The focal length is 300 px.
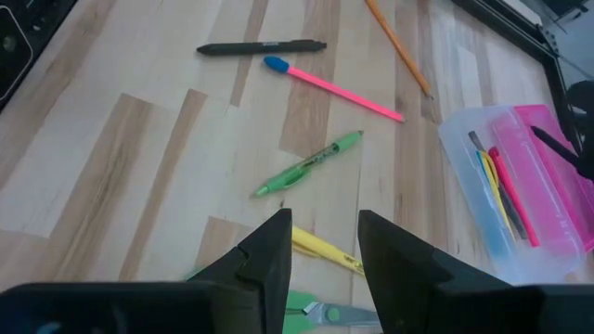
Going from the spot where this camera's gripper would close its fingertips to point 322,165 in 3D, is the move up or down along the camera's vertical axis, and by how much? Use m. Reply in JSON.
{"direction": "up", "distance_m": 0.022}

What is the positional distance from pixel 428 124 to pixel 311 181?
0.652 feet

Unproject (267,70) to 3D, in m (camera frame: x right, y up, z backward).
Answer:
(-0.029, 0.096, -0.295)

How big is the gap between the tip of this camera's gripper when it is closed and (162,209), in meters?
0.148

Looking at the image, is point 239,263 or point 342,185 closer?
point 239,263

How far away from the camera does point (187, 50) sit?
263 mm

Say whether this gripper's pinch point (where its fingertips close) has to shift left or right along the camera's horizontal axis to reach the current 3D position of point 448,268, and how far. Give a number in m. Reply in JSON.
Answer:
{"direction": "right", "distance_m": 0.022}

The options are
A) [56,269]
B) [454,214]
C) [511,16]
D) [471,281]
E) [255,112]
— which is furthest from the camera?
[511,16]

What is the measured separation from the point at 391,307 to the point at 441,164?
329 mm

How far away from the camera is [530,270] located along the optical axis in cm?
35.5

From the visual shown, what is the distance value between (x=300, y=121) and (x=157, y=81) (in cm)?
12.8

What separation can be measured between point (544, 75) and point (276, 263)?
0.768m

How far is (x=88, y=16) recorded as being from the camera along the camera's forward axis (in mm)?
234

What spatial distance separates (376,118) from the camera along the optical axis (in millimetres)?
342

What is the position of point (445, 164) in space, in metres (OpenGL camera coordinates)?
(0.183, 0.006, -0.371)

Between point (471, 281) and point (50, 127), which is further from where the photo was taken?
point (50, 127)

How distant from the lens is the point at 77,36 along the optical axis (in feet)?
0.738

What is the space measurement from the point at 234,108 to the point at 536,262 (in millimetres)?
403

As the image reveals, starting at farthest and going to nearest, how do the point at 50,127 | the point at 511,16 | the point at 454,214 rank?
the point at 511,16, the point at 454,214, the point at 50,127

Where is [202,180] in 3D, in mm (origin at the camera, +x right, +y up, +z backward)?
(-73, -8, -232)

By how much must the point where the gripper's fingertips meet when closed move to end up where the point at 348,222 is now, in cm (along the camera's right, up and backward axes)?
(3.7, -3.0, -17.0)

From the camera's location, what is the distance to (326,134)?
302 mm

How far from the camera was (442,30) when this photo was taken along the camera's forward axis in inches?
18.86

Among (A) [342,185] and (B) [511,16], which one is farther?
(B) [511,16]

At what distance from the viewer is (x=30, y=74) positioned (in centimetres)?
20.3

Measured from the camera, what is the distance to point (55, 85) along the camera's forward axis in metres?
0.207

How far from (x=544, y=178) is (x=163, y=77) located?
464 mm
